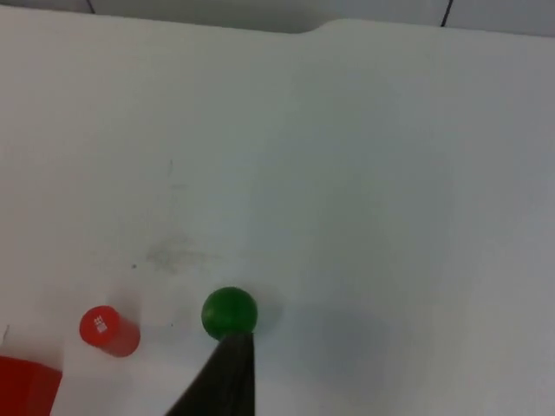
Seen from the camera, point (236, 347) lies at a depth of 11 cm.
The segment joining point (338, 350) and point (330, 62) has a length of 30 cm.
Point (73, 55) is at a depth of 57 cm.
